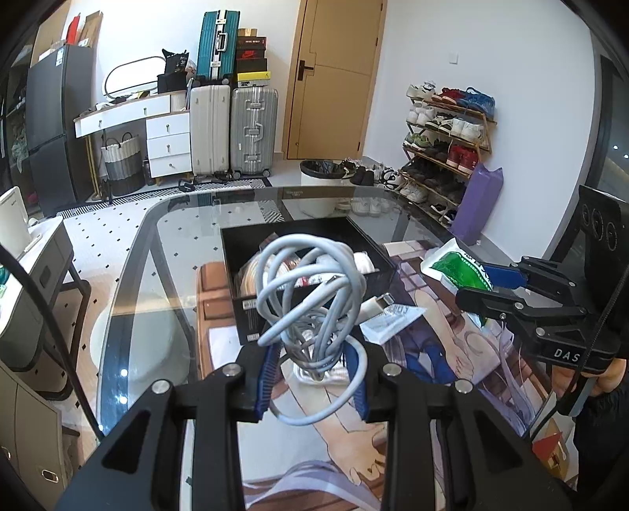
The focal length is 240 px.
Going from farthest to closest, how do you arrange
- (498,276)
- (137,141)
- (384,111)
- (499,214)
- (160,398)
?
1. (384,111)
2. (137,141)
3. (499,214)
4. (498,276)
5. (160,398)

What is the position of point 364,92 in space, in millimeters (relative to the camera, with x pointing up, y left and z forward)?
(1730, -524, 1986)

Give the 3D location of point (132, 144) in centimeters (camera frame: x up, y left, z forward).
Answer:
(86.9, 134.5, 126.3)

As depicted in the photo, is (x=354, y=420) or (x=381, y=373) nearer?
(x=381, y=373)

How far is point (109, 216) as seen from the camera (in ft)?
3.769

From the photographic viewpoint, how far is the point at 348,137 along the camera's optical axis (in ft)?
7.508

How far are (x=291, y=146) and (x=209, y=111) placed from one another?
99.3cm

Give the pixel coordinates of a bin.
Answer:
(320, 181)

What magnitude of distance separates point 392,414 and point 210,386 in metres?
0.059

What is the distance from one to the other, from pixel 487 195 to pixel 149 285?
5.142ft

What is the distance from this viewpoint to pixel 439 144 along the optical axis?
4.592 feet

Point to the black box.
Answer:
(252, 315)

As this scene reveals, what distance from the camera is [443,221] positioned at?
145.8 cm

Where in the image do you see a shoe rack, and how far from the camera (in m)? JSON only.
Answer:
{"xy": [444, 142], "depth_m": 1.371}

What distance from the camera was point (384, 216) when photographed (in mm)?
540

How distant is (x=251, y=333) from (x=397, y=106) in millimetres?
2342

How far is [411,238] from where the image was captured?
467 mm

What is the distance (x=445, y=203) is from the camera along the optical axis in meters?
1.504

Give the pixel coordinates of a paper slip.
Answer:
(393, 318)

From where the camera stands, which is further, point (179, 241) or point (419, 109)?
point (419, 109)

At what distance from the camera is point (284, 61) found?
62.01 inches
